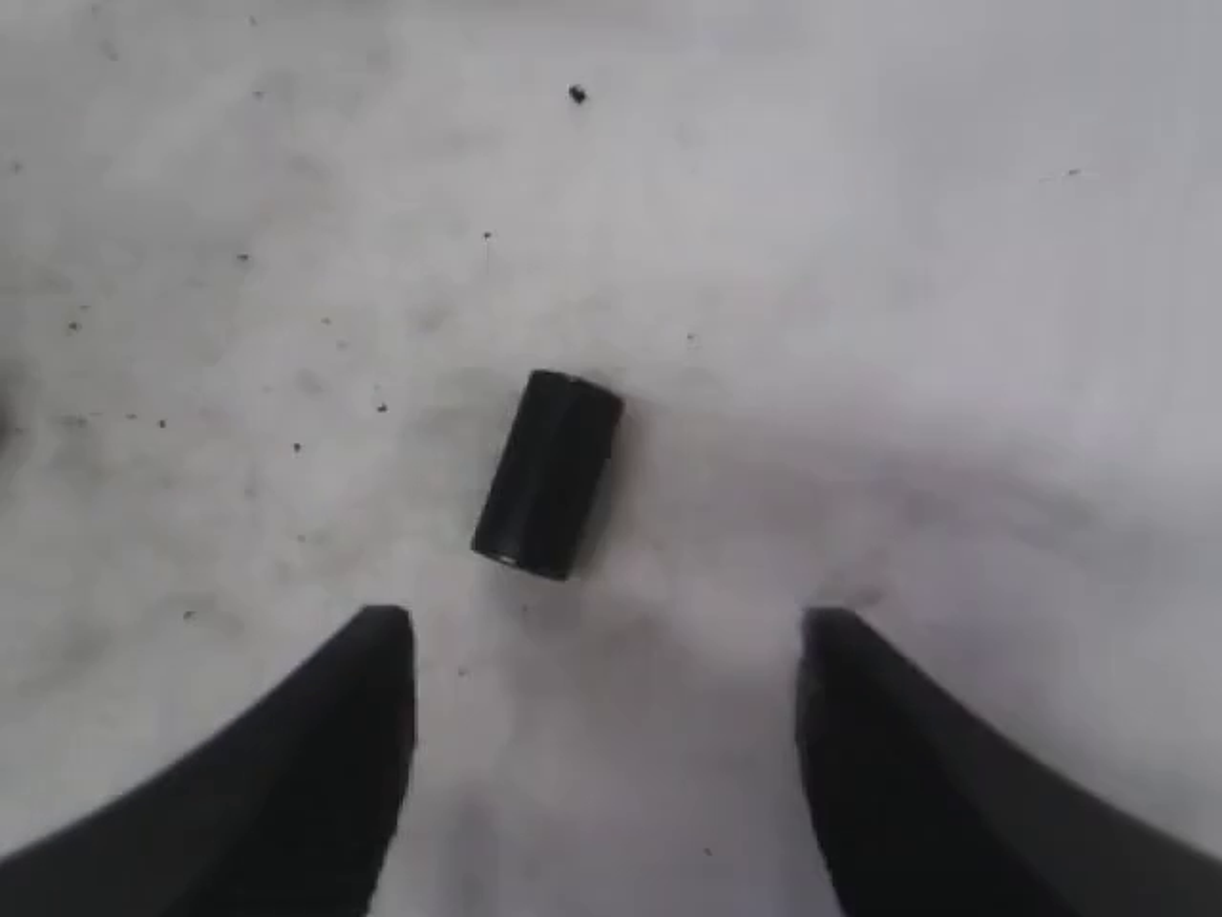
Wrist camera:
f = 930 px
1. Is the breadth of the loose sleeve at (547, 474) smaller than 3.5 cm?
Yes
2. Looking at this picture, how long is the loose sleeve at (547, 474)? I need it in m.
About 0.03 m
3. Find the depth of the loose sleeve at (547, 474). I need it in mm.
About 162 mm
